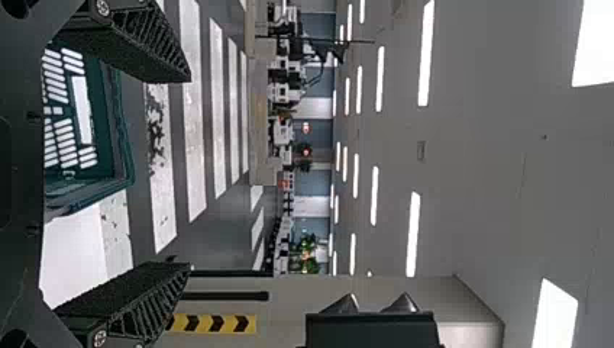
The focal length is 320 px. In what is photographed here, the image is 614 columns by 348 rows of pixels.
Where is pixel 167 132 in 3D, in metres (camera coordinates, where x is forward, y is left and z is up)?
(2.614, 1.168, 0.333)

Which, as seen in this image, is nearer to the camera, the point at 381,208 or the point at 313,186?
the point at 381,208

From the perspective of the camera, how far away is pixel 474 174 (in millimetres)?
2850

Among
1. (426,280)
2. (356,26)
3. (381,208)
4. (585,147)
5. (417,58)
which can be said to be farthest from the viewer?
(356,26)

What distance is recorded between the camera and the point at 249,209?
22.101 feet

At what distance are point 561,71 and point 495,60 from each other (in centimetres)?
72.9

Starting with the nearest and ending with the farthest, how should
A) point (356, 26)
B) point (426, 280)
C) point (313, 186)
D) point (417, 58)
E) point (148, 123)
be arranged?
point (148, 123) < point (426, 280) < point (417, 58) < point (356, 26) < point (313, 186)

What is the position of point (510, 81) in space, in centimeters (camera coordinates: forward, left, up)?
(237.2, -154.8, 69.1)

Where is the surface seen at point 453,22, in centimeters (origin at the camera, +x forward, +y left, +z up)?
(327.2, -154.1, 157.7)

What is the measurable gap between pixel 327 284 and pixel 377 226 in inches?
142.61

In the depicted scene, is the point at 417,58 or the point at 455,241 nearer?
the point at 455,241

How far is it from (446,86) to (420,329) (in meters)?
2.65

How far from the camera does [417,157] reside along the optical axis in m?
4.24

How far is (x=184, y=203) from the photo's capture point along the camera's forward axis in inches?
119.06

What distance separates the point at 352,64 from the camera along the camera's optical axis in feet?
30.47

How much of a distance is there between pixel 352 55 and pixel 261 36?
12.705ft

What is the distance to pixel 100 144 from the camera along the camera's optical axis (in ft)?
1.39

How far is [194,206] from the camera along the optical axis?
329.9 centimetres

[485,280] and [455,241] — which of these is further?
[455,241]

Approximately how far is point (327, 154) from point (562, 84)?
402.66 inches

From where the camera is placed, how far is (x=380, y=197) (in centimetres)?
617.9

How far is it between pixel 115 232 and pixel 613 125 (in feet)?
9.19

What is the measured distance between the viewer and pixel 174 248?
2.81 m
